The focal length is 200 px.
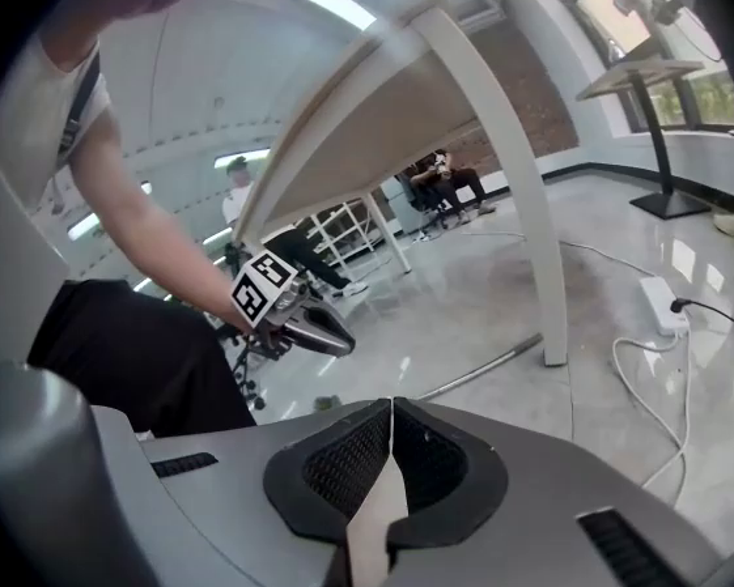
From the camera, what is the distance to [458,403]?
16.62 inches

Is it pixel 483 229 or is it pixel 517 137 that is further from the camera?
pixel 483 229

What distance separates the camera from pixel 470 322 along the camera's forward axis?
64.8 cm

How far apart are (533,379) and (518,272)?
1.798 ft

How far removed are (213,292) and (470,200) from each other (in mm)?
2799

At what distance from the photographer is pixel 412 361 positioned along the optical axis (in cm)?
64.9

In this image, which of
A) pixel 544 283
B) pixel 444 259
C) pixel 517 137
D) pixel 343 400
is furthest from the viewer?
pixel 444 259

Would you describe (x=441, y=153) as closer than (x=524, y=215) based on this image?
No

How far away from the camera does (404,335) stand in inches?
31.70

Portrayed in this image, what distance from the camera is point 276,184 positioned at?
0.505 metres

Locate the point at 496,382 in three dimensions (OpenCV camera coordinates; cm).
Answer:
(32.0, 22.1, 40.6)

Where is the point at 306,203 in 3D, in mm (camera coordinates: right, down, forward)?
(-266, -394, 824)

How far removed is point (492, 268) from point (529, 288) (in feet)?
0.931

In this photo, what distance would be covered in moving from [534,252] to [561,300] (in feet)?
0.371

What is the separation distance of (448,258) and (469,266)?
28.9 cm

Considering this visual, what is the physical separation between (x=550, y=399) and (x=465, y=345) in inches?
11.88

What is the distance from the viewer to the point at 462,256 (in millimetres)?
1197

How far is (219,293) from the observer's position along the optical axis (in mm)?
279

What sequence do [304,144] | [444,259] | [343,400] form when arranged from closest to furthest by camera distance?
1. [304,144]
2. [343,400]
3. [444,259]

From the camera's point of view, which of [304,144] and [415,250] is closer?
[304,144]

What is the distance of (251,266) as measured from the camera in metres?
0.247

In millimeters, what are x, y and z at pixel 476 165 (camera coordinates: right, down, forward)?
(1615, -1984, 2473)

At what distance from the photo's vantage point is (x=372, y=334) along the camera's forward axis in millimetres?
972
